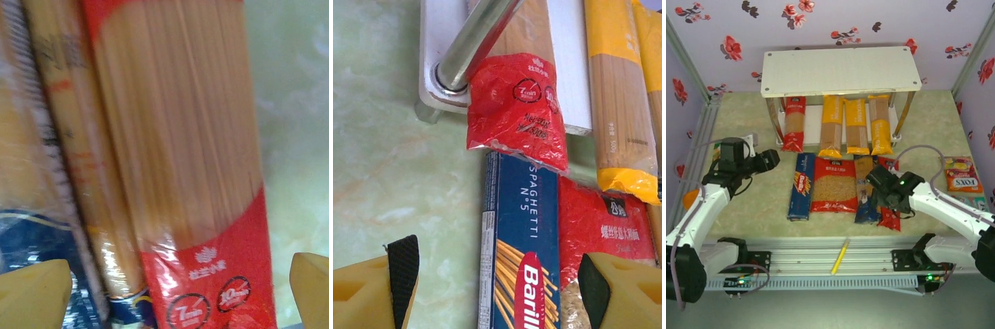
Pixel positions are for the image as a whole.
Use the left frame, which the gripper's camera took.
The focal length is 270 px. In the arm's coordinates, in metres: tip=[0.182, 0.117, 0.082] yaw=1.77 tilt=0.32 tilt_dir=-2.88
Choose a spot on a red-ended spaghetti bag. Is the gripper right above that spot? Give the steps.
Red-ended spaghetti bag: at (187, 171)
Going straight down, the gripper lands at: (180, 239)
Gap right in the picture ≈ 0.003 m
Gap up in the picture ≈ 0.030 m
Picture right, in the arm's axes = (cos(yaw), sin(yaw)) = (cos(1.77), sin(1.77)) = (-0.198, 0.980)
Picture up, in the arm's axes = (-sin(yaw), cos(yaw)) = (-0.980, -0.198)
Move = gap right × picture right + gap up × picture up = 0.003 × (-0.198, 0.980) + 0.030 × (-0.980, -0.198) = (-0.030, -0.003) m
Goal = tip + move = (0.182, 0.117) + (-0.030, -0.003) = (0.152, 0.114) m
Distance to move = √((-0.030)² + (-0.003)²) = 0.030 m
Lined up (within 0.02 m)? 0.030 ≥ 0.02, so no
